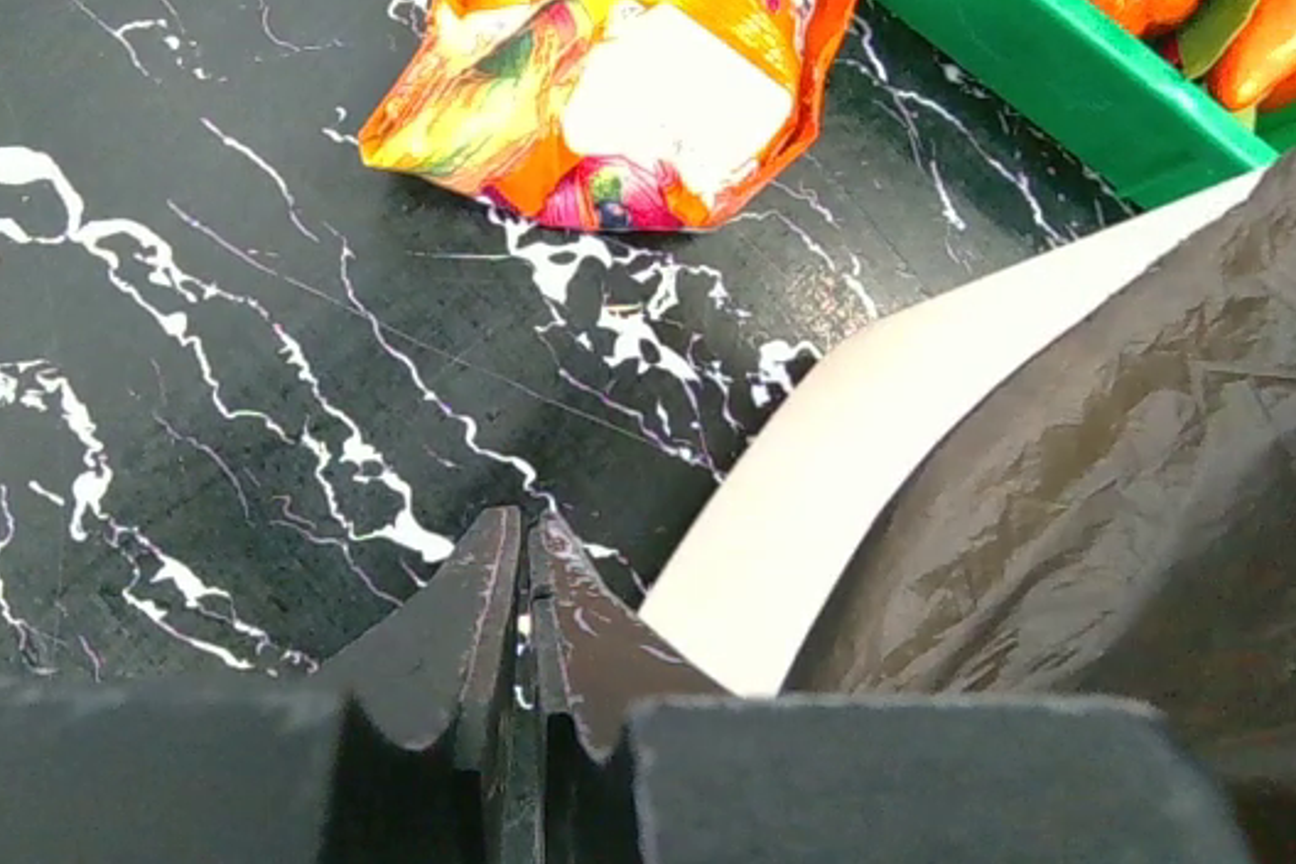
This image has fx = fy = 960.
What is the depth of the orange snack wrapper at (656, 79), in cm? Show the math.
True span ≈ 12.7 cm
Edge pixels: (430, 14), (819, 126)
Apparent span = √((819 − 430)² + (126 − 14)²) = 405 px
Depth = focal length × true span / apparent span = 960 × 12.7 / 405 = 30.1 cm
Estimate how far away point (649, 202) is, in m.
0.31
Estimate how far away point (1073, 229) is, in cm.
35.9
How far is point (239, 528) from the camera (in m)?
0.29
